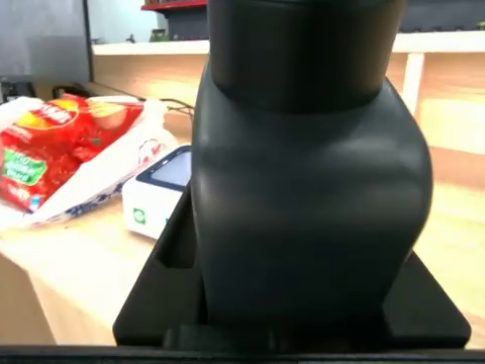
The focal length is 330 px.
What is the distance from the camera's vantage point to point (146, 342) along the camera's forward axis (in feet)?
0.216

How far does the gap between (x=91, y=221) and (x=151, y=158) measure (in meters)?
0.108

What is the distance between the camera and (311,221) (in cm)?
5.0

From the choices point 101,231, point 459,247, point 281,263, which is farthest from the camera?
point 101,231

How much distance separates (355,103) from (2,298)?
4.221 feet

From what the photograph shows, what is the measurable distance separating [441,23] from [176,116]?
1.366m

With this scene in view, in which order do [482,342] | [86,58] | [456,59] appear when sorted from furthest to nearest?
[86,58] → [456,59] → [482,342]

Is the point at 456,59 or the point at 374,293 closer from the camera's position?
the point at 374,293

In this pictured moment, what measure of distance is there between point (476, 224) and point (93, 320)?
0.362 metres

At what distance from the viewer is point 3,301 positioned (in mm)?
1032

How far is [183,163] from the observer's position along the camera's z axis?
363mm

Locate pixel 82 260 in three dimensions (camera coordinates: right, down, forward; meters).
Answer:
(-0.152, 0.075, 0.318)

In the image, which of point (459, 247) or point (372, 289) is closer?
point (372, 289)

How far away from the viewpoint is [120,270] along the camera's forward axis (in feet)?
0.987

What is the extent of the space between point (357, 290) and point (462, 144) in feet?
1.670

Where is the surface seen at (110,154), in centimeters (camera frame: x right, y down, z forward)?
(-15.8, -3.4, 40.0)

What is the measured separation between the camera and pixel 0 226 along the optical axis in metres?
0.344

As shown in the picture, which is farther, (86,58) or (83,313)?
(86,58)

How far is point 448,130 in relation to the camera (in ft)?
1.552

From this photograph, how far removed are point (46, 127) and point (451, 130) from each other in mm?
550

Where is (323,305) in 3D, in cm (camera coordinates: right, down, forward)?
(1.6, 2.4, 6.4)

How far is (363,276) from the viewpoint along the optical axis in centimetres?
5.8

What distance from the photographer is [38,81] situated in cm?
77.0
